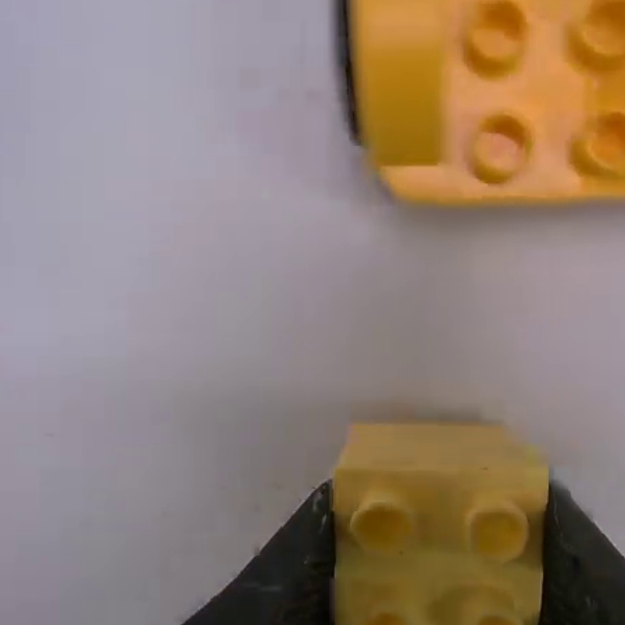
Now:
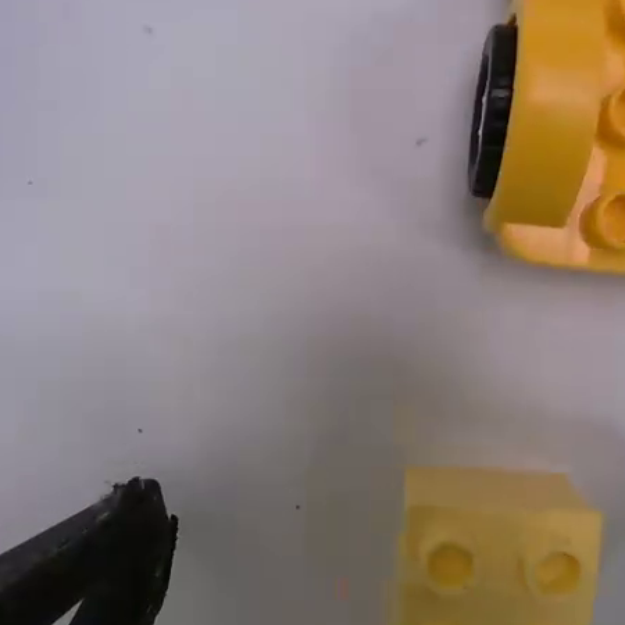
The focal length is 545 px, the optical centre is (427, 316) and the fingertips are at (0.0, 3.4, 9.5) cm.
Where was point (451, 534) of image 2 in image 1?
[383, 497]
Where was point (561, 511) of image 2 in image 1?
[495, 463]
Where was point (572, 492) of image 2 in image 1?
[513, 443]
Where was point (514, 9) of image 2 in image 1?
out of view
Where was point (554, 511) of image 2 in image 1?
[492, 463]
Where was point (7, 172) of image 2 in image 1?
out of view
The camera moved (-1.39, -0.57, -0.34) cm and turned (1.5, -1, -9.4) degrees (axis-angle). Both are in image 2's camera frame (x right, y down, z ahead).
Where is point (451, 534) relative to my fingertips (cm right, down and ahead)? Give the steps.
Match in image 1: (383, 497)
Lens distortion: small
Corrected for the turn = (383, 497) rotated by (-1.5, 1, 9.4) degrees = (362, 504)
Shift in x = 362 - 451 = -89 px
Pixels from centre = 362 - 427 = -65 px
Depth = (focal length * move right - pixels from centre * move ahead) / shift = (545 * (-1.39) - (-65) * (-0.34)) / (-89) = (-757.55 - 22.1) / (-89) = -779.65 / (-89) = 8.8 cm
Right of the camera = (x - centre x) * depth / focal length = (451 - 427) * 8.8 / 545 = 0.4 cm
Down from the camera = (y - centre y) * depth / focal length = (534 - 316) * 8.8 / 545 = 3.5 cm
From the fingertips = (right, down, depth) - fingertips = (0.4, 3.5, 8.8) - (0.0, 3.4, 9.5) = (0.4, 0.1, -0.7) cm
Between the fingers? yes
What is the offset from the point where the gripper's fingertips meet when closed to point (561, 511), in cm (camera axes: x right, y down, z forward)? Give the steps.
Match in image 1: (495, 463)
Lens distortion: small
Corrected for the turn = (495, 463) rotated by (-1.5, 1, 9.4) degrees = (479, 489)
Shift in x = 479 - 561 = -82 px
Pixels from centre = 479 - 427 = 52 px
Depth = (focal length * move right - pixels from centre * move ahead) / shift = (545 * (-1.39) - 52 * (-0.34)) / (-82) = (-757.55 - (-17.68)) / (-82) = -739.87 / (-82) = 9.0 cm
Right of the camera = (x - centre x) * depth / focal length = (561 - 427) * 9.0 / 545 = 2.2 cm
Down from the camera = (y - centre y) * depth / focal length = (511 - 316) * 9.0 / 545 = 3.2 cm
From the fingertips = (right, down, depth) - fingertips = (2.2, 3.2, 9.0) - (0.0, 3.4, 9.5) = (2.2, -0.2, -0.5) cm
Between the fingers? maybe
